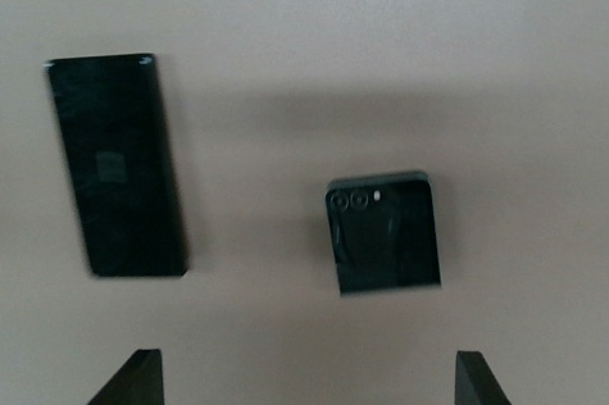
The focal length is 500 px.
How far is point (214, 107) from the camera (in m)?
0.330
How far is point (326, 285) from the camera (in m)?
0.364
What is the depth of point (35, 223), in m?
0.363
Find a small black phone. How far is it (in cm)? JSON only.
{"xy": [108, 99], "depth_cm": 32.3}
